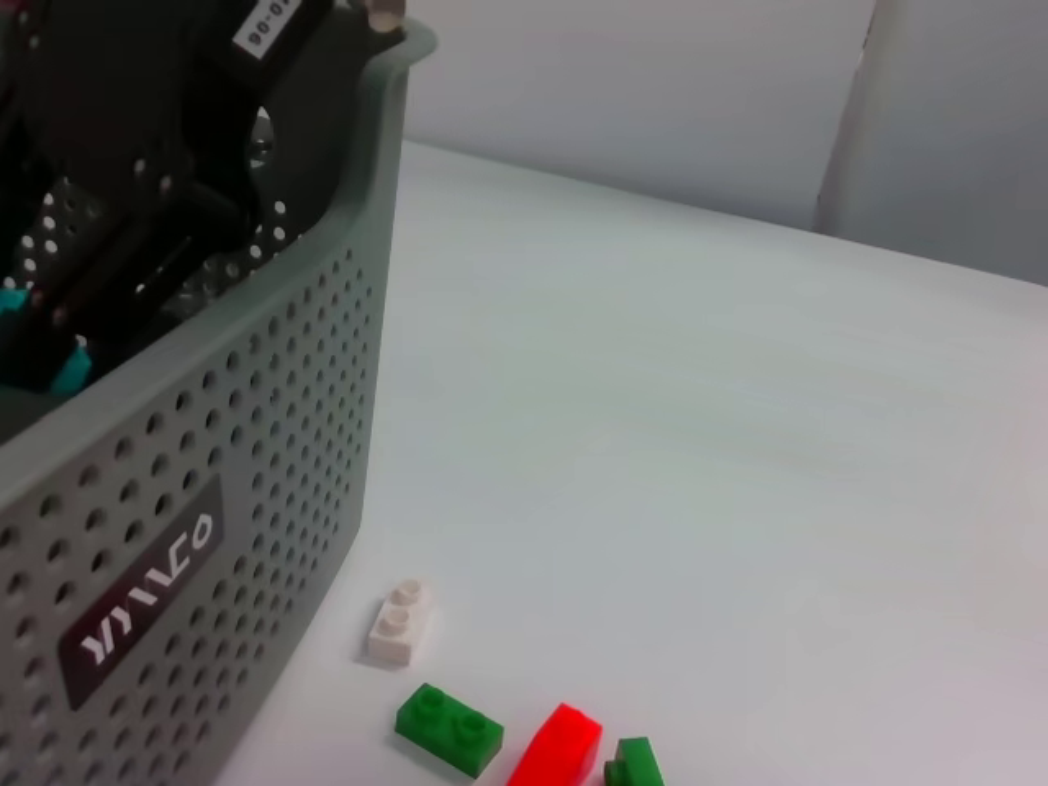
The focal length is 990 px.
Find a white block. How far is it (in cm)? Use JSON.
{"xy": [398, 631], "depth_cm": 34.4}
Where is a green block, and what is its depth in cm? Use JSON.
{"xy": [464, 737], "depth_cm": 30.7}
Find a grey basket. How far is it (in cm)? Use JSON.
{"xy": [238, 421], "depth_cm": 23.8}
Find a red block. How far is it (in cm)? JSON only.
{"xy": [562, 752], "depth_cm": 30.1}
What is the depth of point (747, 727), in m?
0.341
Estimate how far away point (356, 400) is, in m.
0.330
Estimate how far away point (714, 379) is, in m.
0.546
